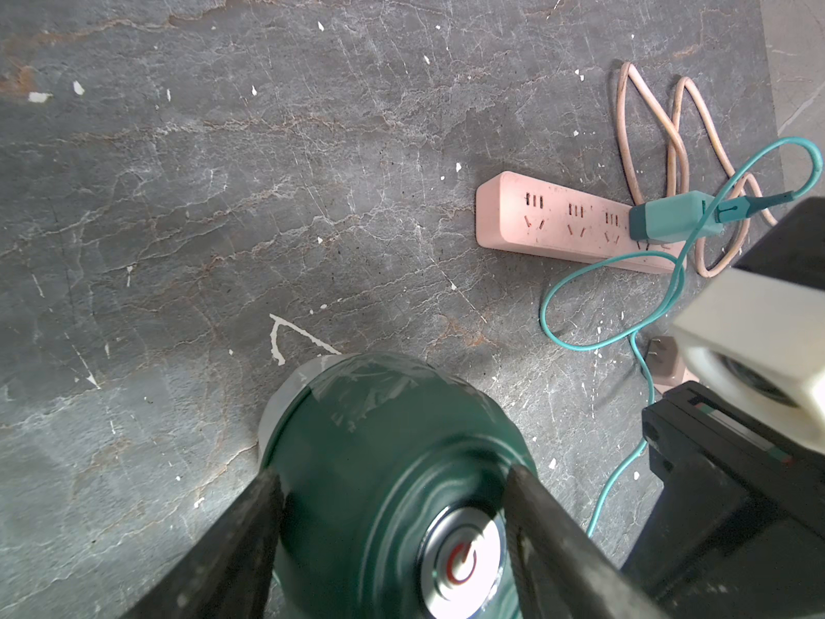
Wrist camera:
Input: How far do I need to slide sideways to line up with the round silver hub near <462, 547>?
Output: 18mm to the right
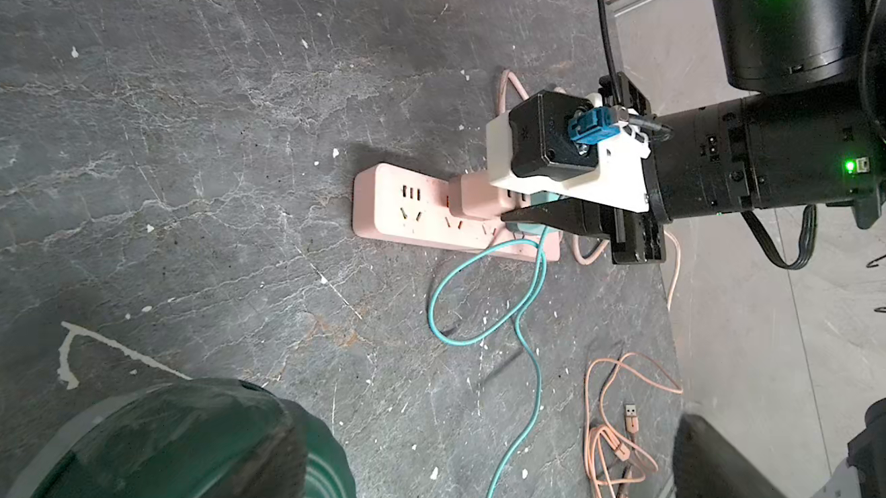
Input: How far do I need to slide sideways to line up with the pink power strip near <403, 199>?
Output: 57mm to the left
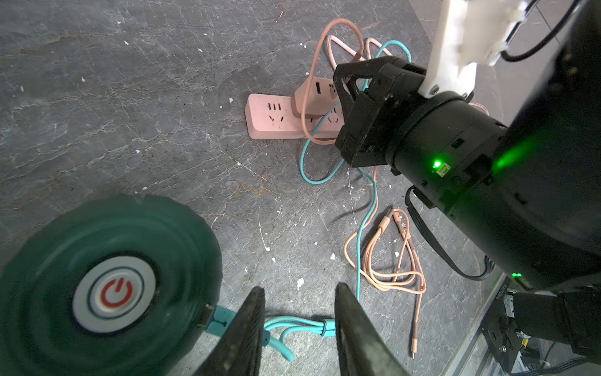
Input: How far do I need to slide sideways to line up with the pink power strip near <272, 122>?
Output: 32mm to the left
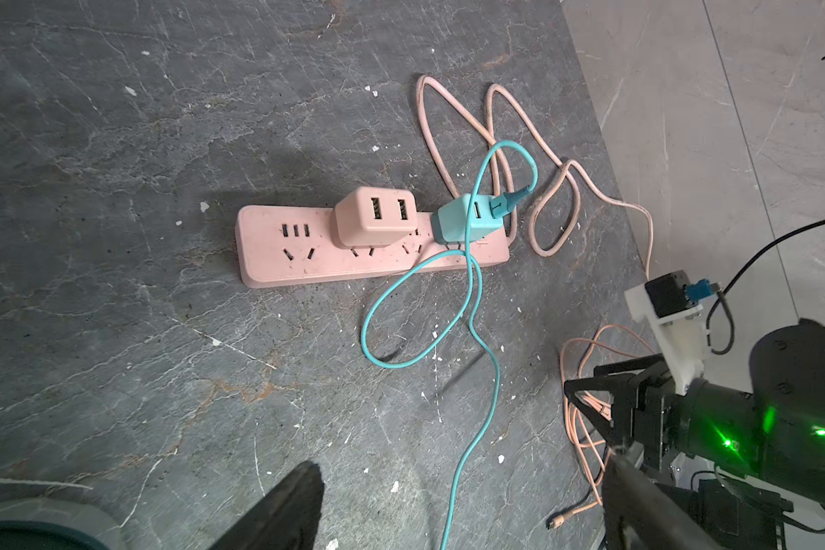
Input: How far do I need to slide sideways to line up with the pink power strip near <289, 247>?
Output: 105mm to the left
